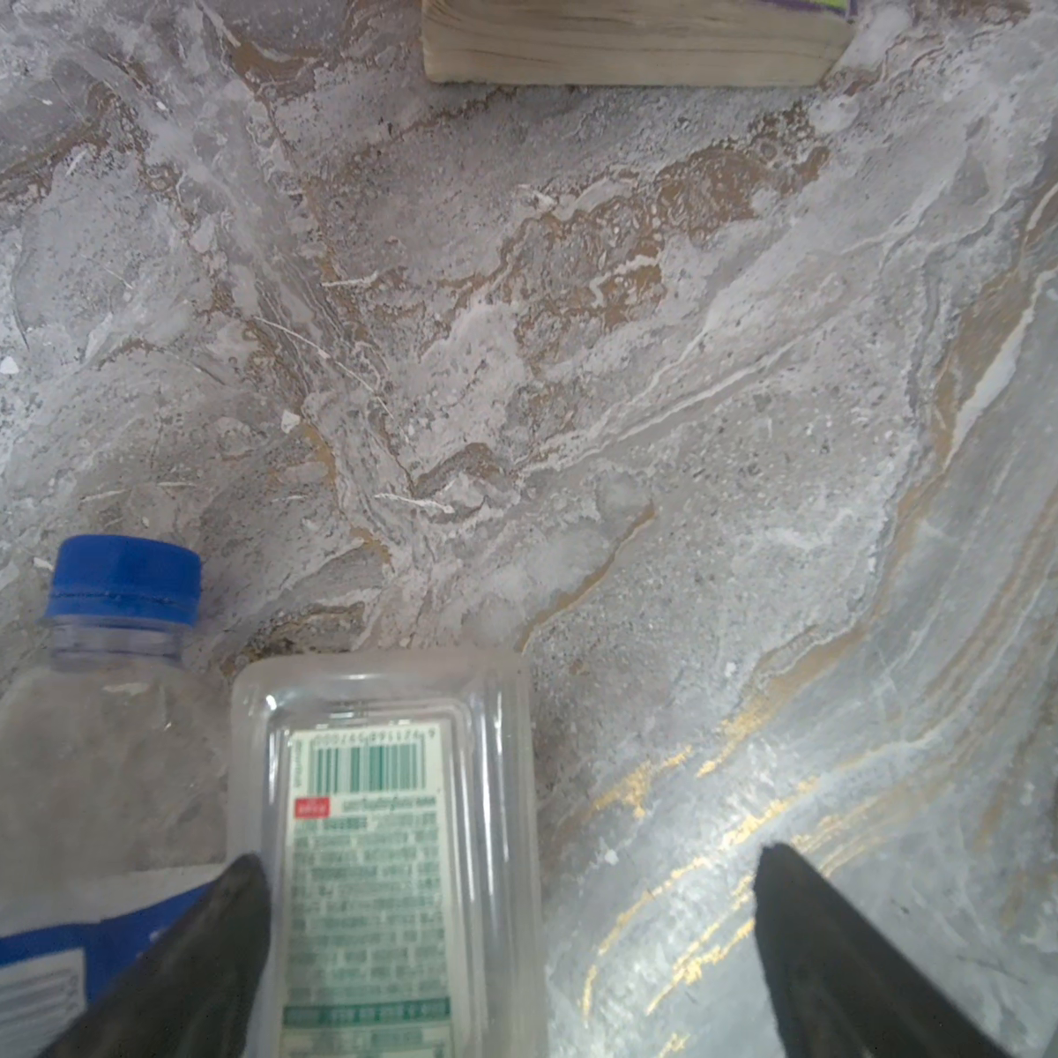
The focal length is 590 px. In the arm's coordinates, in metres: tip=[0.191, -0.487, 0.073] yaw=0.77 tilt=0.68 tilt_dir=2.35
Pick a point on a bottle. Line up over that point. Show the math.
Bottle: at (75, 850)
Spot straight below the gripper: (509, 808)
Gap right in the picture ≈ -0.085 m
Gap up in the picture ≈ 0.000 m
Picture right, in the arm's axes = (cos(yaw), sin(yaw)) = (cos(0.77), sin(0.77)) = (0.718, 0.696)
Picture up, in the arm's axes = (-sin(yaw), cos(yaw)) = (-0.696, 0.718)
Move = gap right * picture right + gap up * picture up = -0.085 * (0.718, 0.696) + 0.000 * (-0.696, 0.718) = (-0.061, -0.059) m
Goal = tip + move = (0.191, -0.487) + (-0.061, -0.059) = (0.130, -0.546) m
Length of the move = sqrt((-0.061)^2 + (-0.059)^2) = 0.085 m
Lined up before moving (within 0.02 m)? 0.085 >= 0.02, so no
